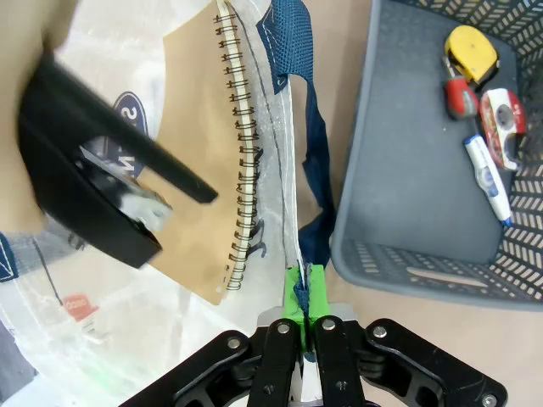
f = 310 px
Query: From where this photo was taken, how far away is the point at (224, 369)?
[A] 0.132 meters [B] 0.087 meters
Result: B
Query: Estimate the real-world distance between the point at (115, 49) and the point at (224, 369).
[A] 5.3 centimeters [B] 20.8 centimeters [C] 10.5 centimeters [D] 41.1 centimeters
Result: D
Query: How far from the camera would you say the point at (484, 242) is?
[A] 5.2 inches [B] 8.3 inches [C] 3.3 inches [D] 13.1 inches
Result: D
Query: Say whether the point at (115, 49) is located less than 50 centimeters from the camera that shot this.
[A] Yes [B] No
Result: A
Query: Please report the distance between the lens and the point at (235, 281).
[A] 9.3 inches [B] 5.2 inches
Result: A
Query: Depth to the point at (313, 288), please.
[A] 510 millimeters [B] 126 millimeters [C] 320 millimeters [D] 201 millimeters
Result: B
